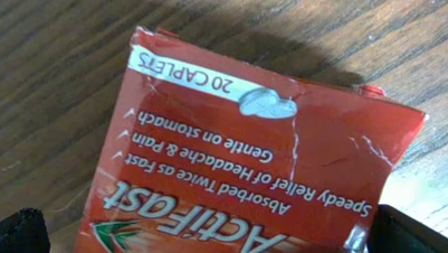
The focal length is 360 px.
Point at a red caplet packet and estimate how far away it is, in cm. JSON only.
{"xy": [251, 174], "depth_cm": 8.2}
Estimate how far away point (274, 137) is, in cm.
8.2
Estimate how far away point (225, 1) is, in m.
0.12
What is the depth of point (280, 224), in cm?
8.2
